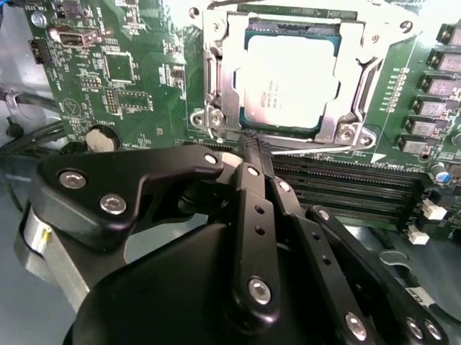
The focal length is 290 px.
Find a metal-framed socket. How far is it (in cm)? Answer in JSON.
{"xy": [216, 80], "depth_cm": 14.6}
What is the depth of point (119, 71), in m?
0.161
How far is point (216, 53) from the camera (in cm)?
13.9
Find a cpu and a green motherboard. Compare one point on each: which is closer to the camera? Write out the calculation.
Cpu: pixel (291, 81), depth ≈ 13.7 cm
Green motherboard: pixel (115, 71), depth ≈ 16.2 cm
Depths: 13.7 < 16.2
Closer: cpu
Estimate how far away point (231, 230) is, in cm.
8.6
